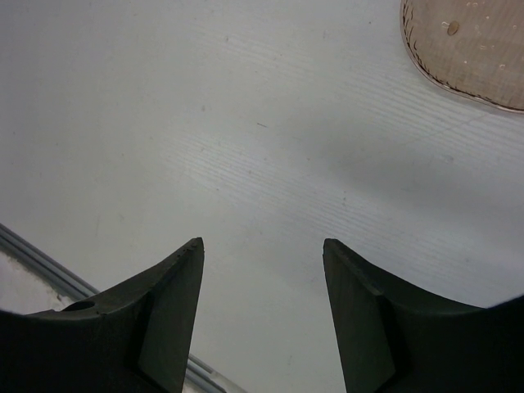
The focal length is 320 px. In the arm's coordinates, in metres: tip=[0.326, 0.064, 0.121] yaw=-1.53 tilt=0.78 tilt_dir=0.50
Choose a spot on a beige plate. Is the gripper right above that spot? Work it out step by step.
Beige plate: at (467, 49)
Where the gripper would land: (327, 203)
Offset right in the picture ≈ 0.091 m
Offset up in the picture ≈ 0.108 m
Picture right, in the arm's axes = (cos(yaw), sin(yaw)) = (cos(-1.53), sin(-1.53)) = (0.041, -0.999)
Picture up, in the arm's axes = (-sin(yaw), cos(yaw)) = (0.999, 0.041)
Move = offset right × picture right + offset up × picture up = 0.091 × (0.041, -0.999) + 0.108 × (0.999, 0.041) = (0.112, -0.086) m
Target = tip + move = (0.326, 0.064) + (0.112, -0.086) = (0.438, -0.022) m
Length of the move = √(0.112² + (-0.086)²) = 0.141 m
Lined up (within 0.02 m)? 0.141 ≥ 0.02, so no
